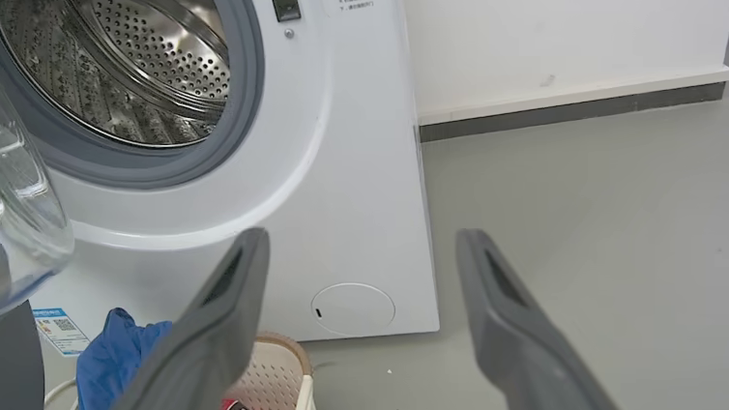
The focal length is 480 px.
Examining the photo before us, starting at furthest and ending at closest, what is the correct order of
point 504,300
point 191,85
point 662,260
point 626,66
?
point 626,66
point 191,85
point 662,260
point 504,300

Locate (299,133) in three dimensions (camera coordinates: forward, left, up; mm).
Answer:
(509, 71, 76)

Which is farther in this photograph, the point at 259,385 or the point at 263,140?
the point at 259,385

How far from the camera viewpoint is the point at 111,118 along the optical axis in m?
0.757

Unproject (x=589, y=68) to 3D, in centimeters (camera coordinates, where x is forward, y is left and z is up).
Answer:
(104.1, -48.3, 29.6)

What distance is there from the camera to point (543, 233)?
0.846m

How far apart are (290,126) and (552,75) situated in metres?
0.758

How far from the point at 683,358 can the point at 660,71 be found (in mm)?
690

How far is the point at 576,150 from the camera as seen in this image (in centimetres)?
102.9

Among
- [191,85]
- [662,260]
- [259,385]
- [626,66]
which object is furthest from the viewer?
[626,66]

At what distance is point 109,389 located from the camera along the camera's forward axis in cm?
54.8

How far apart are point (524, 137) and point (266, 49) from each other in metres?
0.797

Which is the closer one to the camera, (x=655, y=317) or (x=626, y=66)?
(x=655, y=317)

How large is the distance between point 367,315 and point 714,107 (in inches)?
37.19

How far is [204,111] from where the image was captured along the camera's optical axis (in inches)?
34.24

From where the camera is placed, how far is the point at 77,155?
0.554 meters

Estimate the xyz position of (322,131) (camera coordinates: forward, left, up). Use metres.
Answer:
(0.490, 0.044, 0.076)

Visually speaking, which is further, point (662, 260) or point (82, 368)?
point (662, 260)

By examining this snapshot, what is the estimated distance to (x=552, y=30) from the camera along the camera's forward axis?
39.26 inches

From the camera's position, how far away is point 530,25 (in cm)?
99.3

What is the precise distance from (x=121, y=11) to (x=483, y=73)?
718 millimetres

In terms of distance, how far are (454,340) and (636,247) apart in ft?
1.147

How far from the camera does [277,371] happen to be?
57.9 centimetres
